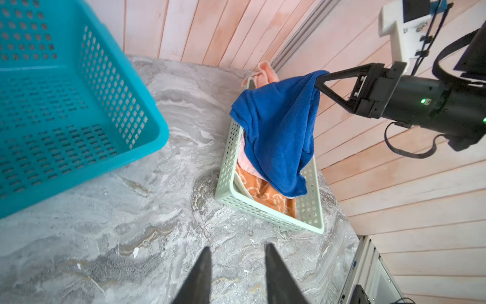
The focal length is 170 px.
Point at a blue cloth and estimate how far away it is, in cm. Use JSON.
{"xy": [274, 111], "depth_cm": 36.2}
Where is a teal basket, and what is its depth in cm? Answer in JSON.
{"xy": [81, 119], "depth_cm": 28.0}
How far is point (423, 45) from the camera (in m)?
0.229
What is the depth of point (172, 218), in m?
0.297
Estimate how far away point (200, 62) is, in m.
0.522
